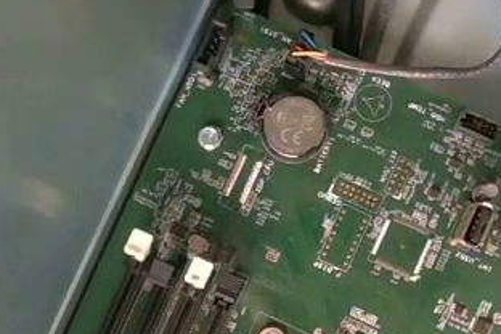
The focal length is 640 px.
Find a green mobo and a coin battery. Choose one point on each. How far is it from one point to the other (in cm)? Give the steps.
Green mobo: pixel (418, 309), depth ≈ 20.8 cm
Coin battery: pixel (294, 127), depth ≈ 20.4 cm
Offset across the image ≈ 7.1 cm
Depth offset = 20.8 − 20.4 = 0.4 cm
Total distance = √(offset across the image² + depth offset²) = √(7.1² + 0.4²) = 7.1 cm
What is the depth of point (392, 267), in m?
0.209
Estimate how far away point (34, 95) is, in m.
0.127
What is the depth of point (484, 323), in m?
0.207
